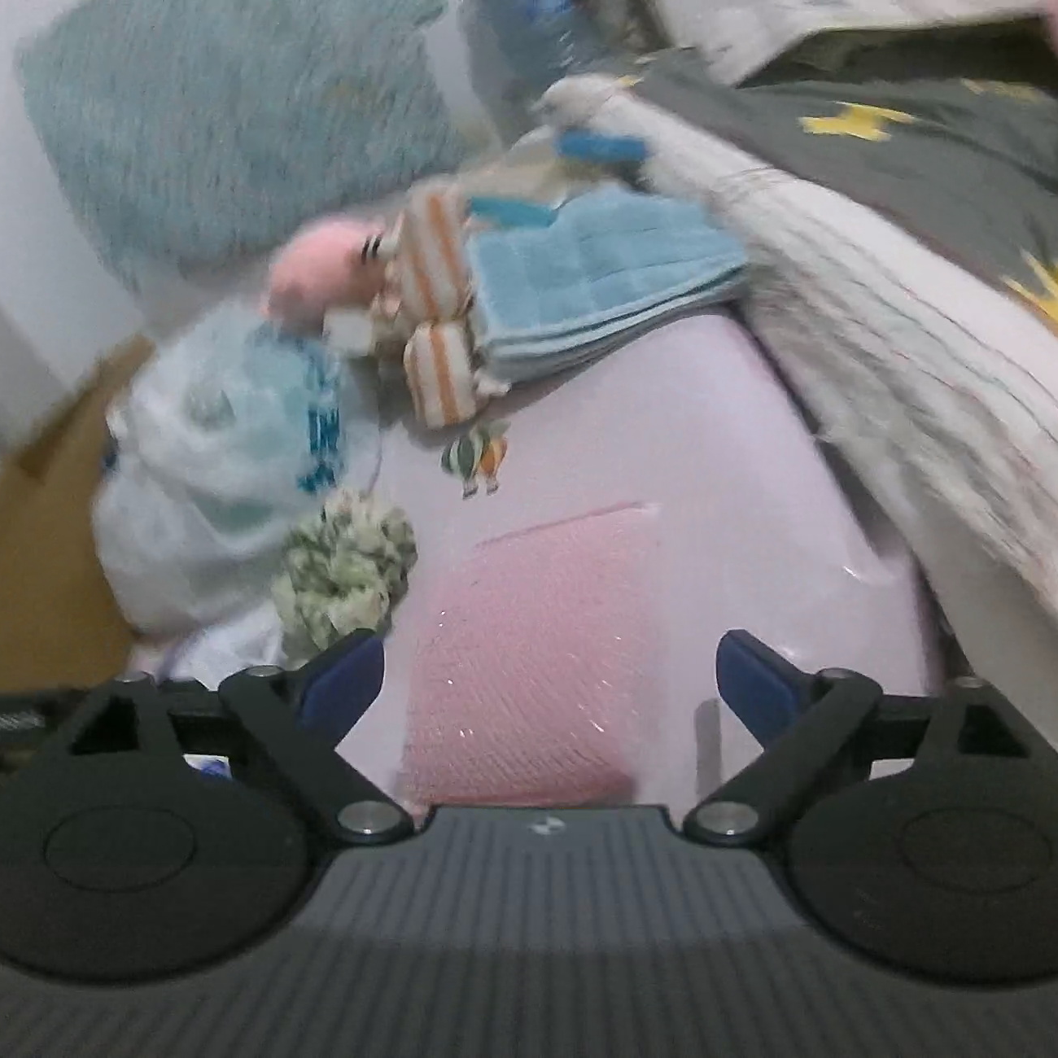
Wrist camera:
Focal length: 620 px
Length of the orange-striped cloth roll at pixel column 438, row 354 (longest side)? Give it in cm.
6
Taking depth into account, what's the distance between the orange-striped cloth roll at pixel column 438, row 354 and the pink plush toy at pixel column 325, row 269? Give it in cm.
12
